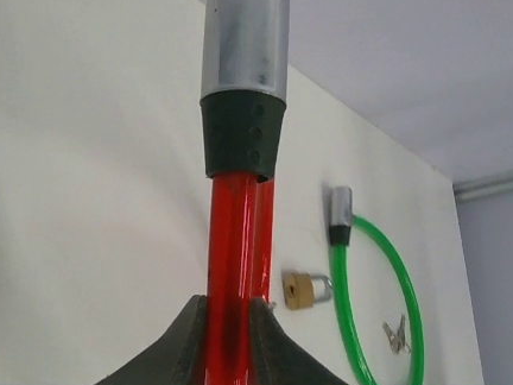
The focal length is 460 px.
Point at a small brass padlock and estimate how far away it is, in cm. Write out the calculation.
Position in the image: (298, 283)
Opposite edges: (307, 273), (307, 307)
Apparent size = 307 − 273 = 34 px
Actual size ≈ 2.8 cm
Distance = focal length × actual size ÷ apparent size = 460 × 2.8 ÷ 34 = 37.9 cm
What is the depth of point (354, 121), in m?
0.56
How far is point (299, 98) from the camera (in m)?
0.47
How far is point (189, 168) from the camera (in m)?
0.32
